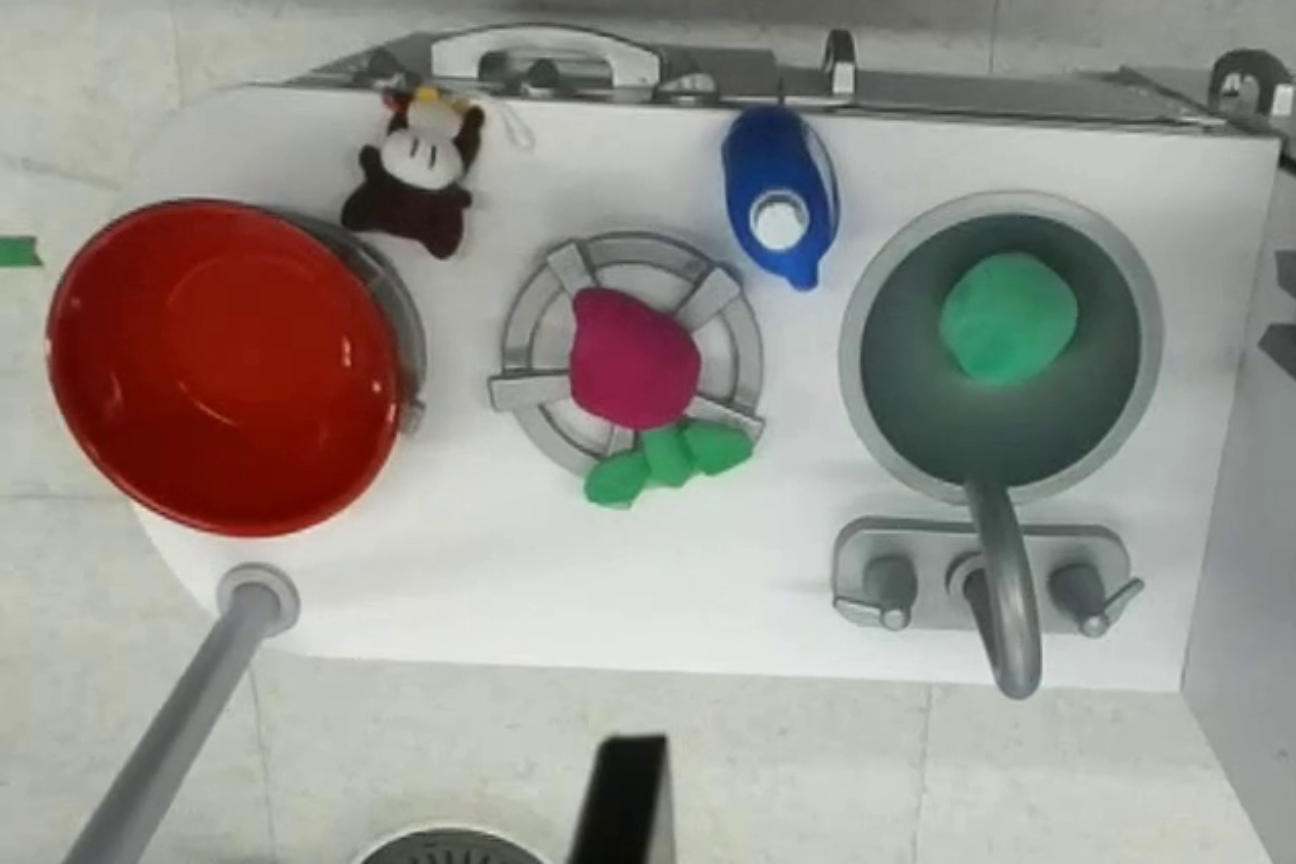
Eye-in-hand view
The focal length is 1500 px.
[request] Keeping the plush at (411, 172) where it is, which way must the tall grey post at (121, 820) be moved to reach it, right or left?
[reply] right
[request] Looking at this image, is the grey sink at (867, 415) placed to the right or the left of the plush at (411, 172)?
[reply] right
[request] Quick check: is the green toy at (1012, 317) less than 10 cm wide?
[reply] yes
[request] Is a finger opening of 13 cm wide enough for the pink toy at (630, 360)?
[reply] yes
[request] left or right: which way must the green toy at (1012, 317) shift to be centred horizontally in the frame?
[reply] left
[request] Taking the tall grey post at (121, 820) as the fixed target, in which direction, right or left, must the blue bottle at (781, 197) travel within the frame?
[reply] left
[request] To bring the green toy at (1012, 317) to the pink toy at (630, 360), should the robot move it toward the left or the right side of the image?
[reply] left
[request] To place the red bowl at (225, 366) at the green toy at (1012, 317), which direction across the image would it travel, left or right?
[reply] right
